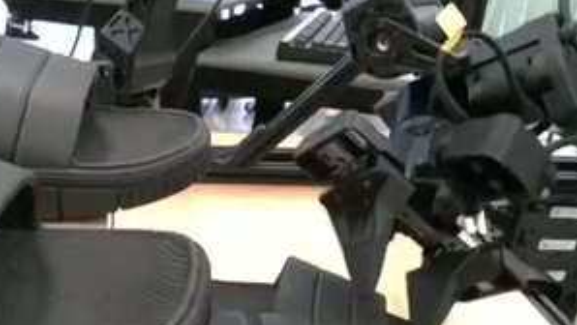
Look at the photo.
far object the point at column 74, row 24 vs the point at column 502, row 51:
the point at column 74, row 24
Euclidean distance the point at column 314, row 10 to the point at column 159, row 118:
1.098 m
closer one (the point at column 64, row 248, the point at column 138, row 198):
the point at column 64, row 248
point-to-point distance the point at column 502, row 51–the point at column 138, row 198:
0.291 m
closer one (the point at column 159, row 118, the point at column 314, row 10):
the point at column 159, row 118
